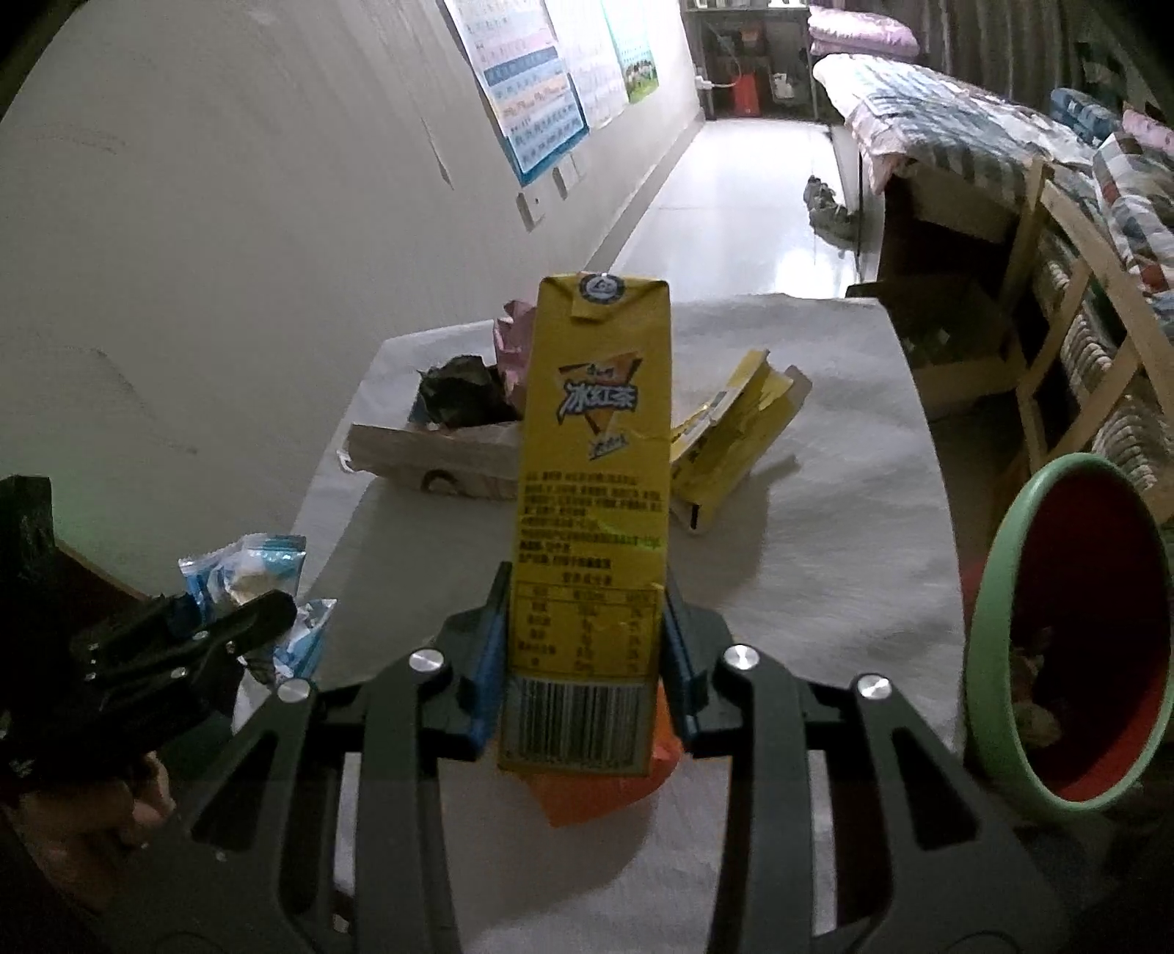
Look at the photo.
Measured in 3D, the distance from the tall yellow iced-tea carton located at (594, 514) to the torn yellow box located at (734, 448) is 183 mm.
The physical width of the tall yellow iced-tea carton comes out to 34 mm.
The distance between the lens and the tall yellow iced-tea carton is 100 mm.
